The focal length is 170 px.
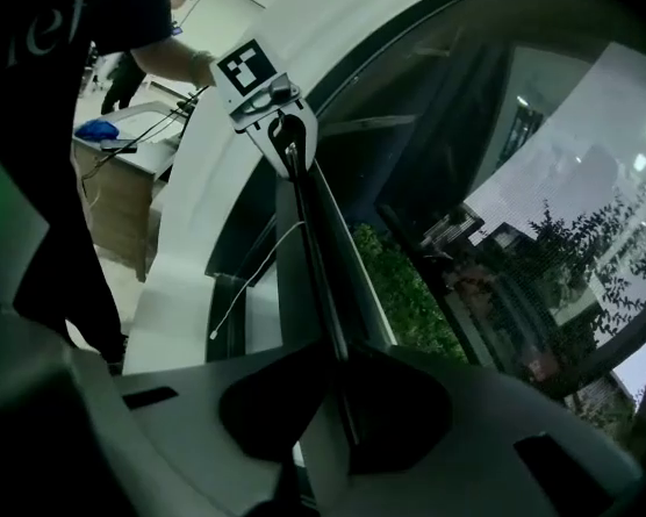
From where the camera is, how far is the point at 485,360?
231 mm

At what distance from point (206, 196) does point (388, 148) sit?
0.606 m

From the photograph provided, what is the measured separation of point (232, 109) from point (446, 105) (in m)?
0.566

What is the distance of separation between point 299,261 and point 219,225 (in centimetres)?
59.6

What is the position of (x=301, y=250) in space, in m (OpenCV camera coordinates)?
(-0.019, -0.007, 0.155)

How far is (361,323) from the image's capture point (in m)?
0.114

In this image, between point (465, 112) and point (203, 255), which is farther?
point (203, 255)

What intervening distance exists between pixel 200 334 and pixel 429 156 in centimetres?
109.7

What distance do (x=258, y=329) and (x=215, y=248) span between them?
1.310 ft

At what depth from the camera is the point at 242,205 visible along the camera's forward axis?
554mm

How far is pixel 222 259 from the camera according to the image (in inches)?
28.01

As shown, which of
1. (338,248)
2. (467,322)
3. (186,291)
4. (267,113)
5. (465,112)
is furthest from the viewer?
(186,291)

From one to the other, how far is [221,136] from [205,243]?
42.6cm

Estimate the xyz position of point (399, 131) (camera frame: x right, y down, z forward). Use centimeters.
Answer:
(21.8, -37.3, 41.7)

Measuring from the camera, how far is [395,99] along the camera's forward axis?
0.343 metres

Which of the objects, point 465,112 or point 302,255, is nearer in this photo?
point 302,255

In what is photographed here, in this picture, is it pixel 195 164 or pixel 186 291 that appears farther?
pixel 186 291

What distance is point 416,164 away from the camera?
483mm

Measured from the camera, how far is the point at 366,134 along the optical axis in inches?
16.40

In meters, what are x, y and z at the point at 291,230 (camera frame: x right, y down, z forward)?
(-0.035, -0.030, 0.188)

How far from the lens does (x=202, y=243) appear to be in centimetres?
64.9

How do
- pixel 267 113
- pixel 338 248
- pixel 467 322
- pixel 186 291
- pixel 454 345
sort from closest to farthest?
1. pixel 338 248
2. pixel 267 113
3. pixel 467 322
4. pixel 454 345
5. pixel 186 291

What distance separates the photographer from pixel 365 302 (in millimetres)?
119
